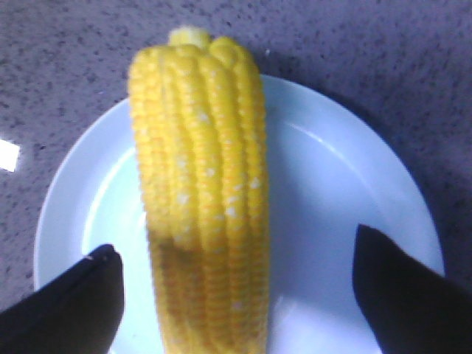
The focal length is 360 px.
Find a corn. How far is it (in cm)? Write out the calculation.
Location: (195, 86)
Opposite edges: (142, 194), (267, 188)
Size in pixels = √((267 - 142)² + (194 - 188)²) = 125 px
Physical size ≈ 4.5 cm
Depth = focal length · physical size / size in pixels = 360 · 4.5 / 125 = 13.0 cm
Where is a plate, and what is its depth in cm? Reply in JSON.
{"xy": [338, 178], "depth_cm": 16.3}
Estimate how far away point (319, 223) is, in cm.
16.6
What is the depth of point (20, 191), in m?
0.205
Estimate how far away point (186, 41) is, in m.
0.128
